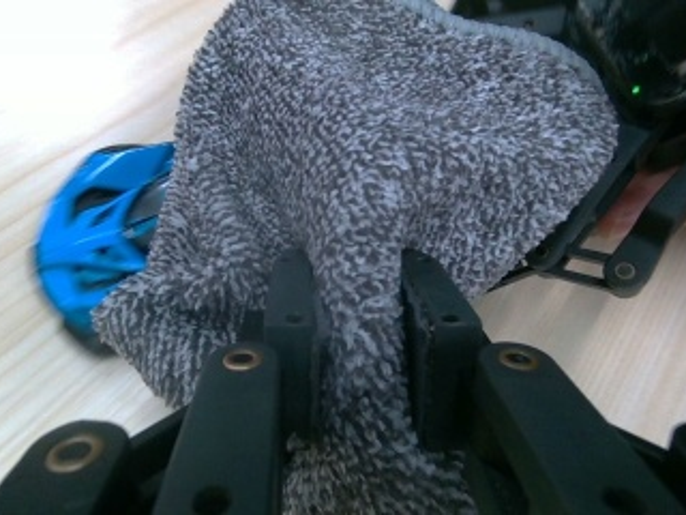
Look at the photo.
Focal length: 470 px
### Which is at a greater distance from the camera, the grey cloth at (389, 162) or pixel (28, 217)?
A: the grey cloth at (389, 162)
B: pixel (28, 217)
B

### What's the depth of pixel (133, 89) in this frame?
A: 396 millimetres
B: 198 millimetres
B

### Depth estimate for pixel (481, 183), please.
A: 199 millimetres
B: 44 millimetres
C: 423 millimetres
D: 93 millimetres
D

